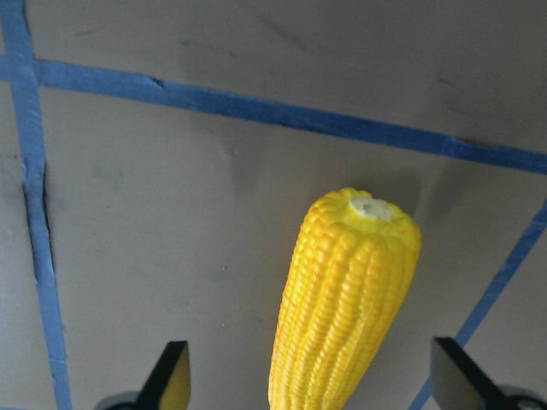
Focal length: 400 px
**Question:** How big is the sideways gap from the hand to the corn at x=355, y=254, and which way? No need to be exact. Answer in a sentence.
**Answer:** The side-to-side move that centers the gripper on the corn is 0.02m to the right.

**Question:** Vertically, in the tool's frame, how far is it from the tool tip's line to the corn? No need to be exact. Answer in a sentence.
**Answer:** In the gripper frame, the vertical correction needed to align with the corn is 0.04m up.

